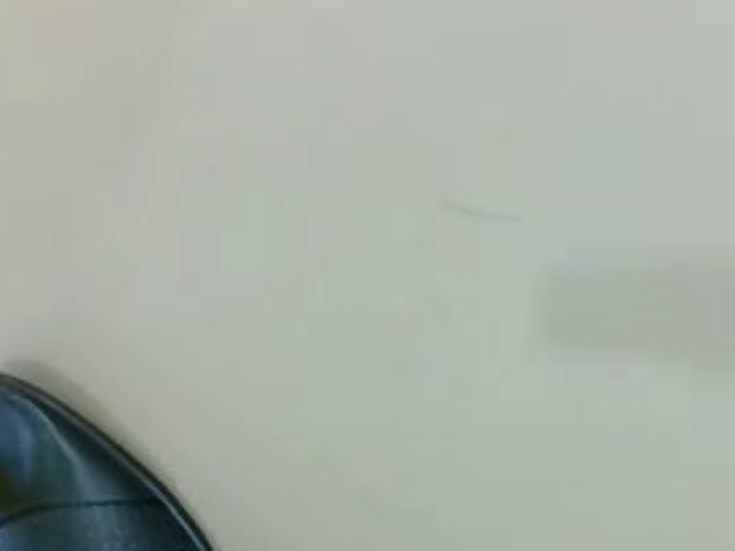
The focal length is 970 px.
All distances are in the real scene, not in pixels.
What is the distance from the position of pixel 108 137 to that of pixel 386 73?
121mm

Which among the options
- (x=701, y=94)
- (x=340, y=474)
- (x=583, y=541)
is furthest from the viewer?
(x=340, y=474)

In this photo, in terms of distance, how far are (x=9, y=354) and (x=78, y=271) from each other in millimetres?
56

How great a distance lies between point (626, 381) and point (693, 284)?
42 millimetres

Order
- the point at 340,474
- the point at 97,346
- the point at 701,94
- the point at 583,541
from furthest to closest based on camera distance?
the point at 97,346
the point at 340,474
the point at 583,541
the point at 701,94

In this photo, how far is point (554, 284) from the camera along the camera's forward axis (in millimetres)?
336

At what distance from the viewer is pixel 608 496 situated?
0.336 m

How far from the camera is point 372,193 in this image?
0.355 metres

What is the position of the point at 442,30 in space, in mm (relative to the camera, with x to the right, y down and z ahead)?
(26, -88, 341)

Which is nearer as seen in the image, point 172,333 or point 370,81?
point 370,81

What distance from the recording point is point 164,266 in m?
0.387

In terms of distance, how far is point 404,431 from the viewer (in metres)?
0.360

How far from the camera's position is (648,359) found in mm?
327

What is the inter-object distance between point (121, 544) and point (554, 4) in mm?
258

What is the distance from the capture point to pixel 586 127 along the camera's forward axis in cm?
32.7

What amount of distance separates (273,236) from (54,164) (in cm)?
10.7

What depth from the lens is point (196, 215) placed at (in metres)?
0.380

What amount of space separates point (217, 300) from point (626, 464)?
0.552 ft

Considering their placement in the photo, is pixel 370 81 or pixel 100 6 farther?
pixel 100 6

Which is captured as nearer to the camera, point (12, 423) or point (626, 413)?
point (626, 413)

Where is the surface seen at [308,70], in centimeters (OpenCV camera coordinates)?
(-2.2, -7.7, 35.9)

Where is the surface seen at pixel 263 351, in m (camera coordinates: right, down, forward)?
(-0.041, 0.029, 0.376)

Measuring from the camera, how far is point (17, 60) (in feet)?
1.318
